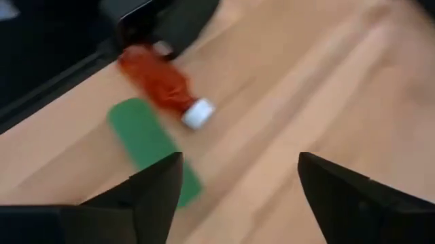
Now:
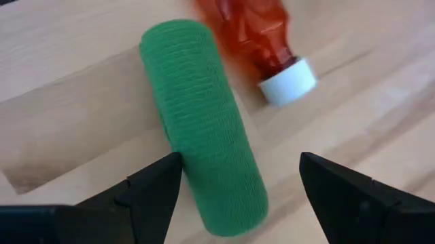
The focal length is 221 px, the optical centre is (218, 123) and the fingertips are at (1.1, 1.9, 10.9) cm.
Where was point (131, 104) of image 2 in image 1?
[108, 153]
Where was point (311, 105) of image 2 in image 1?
[221, 123]
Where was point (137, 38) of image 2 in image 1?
[105, 115]
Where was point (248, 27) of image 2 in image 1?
[166, 91]
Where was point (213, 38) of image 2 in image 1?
[147, 104]
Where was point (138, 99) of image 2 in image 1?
[112, 149]
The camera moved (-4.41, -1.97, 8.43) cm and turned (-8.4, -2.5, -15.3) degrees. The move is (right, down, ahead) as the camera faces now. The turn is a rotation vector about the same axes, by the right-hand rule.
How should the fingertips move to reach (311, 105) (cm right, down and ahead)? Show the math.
Match in image 1: (221, 123)
Lens distortion: small
With the camera's turn undone = (221, 123) rotated by (8.4, 2.5, 15.3) degrees = (235, 93)
Parallax in x = 235 − 311 = -76 px
Pixels from centre = 235 − 218 = 17 px
Depth = (focal length × move right − pixels from centre × move ahead) ÷ parallax = (221 × (-4.41) − 17 × 8.43) ÷ (-76) = (-974.61 − 143.31) ÷ (-76) = -1117.92 ÷ (-76) = 14.7 cm
Right of the camera = (x − centre x) × depth ÷ focal length = (311 − 218) × 14.7 ÷ 221 = 6.2 cm
Down from the camera = (y − centre y) × depth ÷ focal length = (105 − 123) × 14.7 ÷ 221 = -1.2 cm
Offset = (right, down, depth) − fingertips = (6.2, -1.2, 14.7) − (1.1, 1.9, 10.9) = (5.1, -3.1, 3.8) cm
Between the fingers? no
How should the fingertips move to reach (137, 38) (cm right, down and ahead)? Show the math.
Match in image 1: (105, 115)
Lens distortion: small, but the shift is too small to rely on once the turn is undone
Estimated depth ≈ 12.8 cm
Right of the camera = (x − centre x) × depth ÷ focal length = (137 − 218) × 12.8 ÷ 221 = -4.7 cm
Down from the camera = (y − centre y) × depth ÷ focal length = (38 − 123) × 12.8 ÷ 221 = -4.9 cm
Offset = (right, down, depth) − fingertips = (-4.7, -4.9, 12.8) − (1.1, 1.9, 10.9) = (-5.8, -6.8, 1.9) cm
Between the fingers? no
